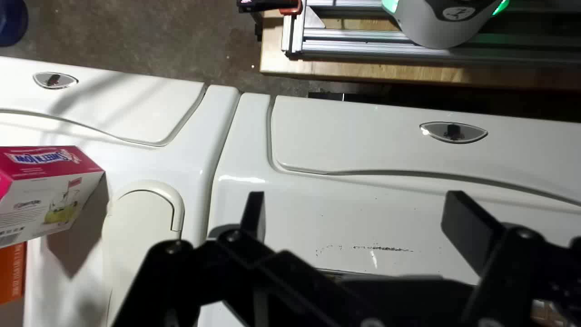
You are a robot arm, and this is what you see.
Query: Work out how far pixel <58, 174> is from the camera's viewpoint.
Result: 46.2 cm
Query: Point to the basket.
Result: I can't tell, because I don't see any basket.
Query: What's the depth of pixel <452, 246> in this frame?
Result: 45.2 cm
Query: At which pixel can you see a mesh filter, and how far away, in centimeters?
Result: I don't see a mesh filter.
